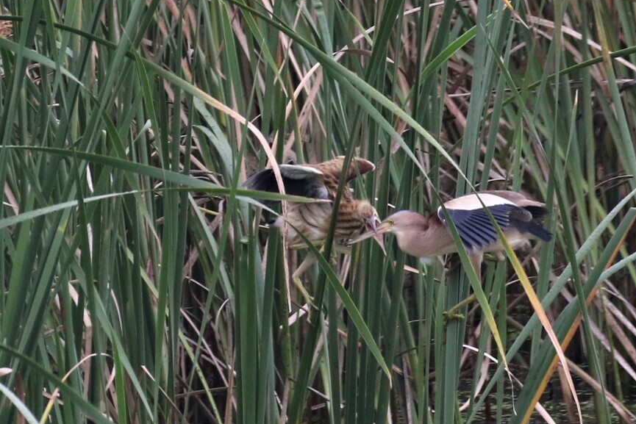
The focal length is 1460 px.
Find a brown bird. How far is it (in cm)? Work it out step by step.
Pixel: (467, 225)
Edges: (350, 242), (547, 212)
Apparent size = sqrt((547 - 350)^2 + (242 - 212)^2) = 199 px
Real size ≈ 27.0 cm
Depth = focal length * real size / apparent size = 1460 * 27.0 / 199 = 198.1 cm
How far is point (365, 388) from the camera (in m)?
1.853
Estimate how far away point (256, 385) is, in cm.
174.0
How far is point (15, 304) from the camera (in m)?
1.634
